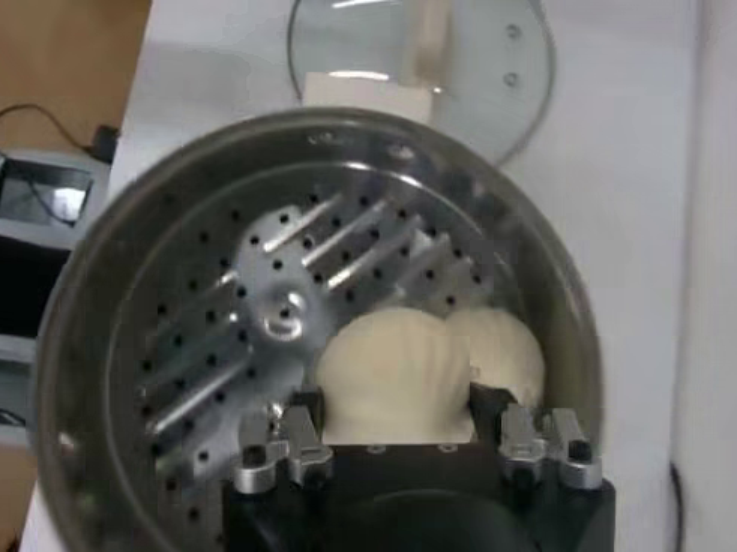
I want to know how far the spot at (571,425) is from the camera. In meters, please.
0.170

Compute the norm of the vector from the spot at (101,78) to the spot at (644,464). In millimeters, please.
1447

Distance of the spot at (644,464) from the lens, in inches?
18.6

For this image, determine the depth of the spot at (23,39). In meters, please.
1.299

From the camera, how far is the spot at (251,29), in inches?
20.3

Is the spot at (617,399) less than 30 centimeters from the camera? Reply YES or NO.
NO

